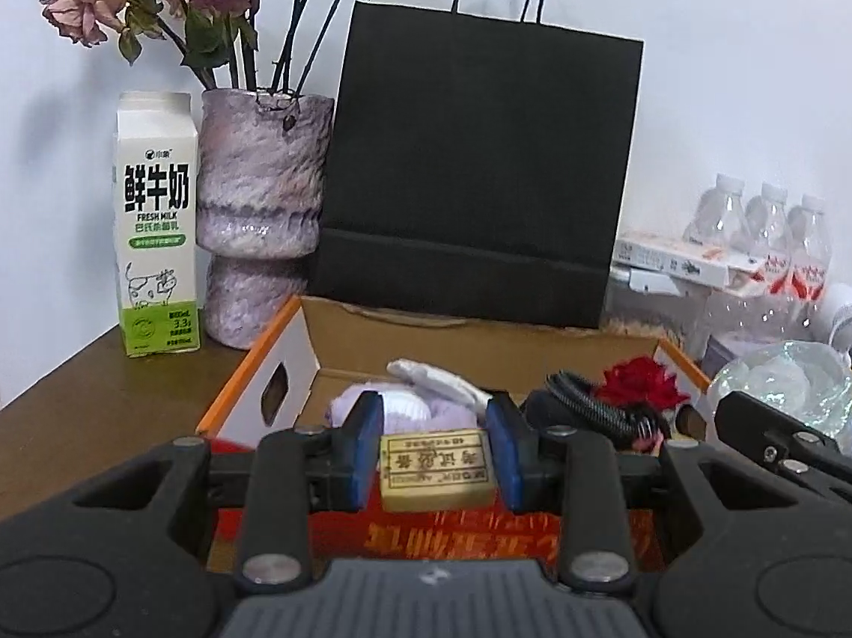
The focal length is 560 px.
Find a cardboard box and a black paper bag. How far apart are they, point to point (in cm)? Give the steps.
Cardboard box: at (317, 348), depth ≈ 47.2 cm
Black paper bag: at (478, 152), depth ≈ 45.9 cm
Gap across the image ≈ 21.6 cm
Depth gap = 47.2 - 45.9 = 1.3 cm
Straight-line distance = √(gap across the image² + depth gap²) = √(21.6² + 1.3²) = 21.6 cm
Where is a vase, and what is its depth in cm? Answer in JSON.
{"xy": [262, 146], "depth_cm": 44.6}
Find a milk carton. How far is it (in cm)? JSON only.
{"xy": [159, 135], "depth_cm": 42.1}
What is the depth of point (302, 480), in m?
0.083
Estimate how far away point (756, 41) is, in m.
0.524
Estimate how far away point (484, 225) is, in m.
0.472
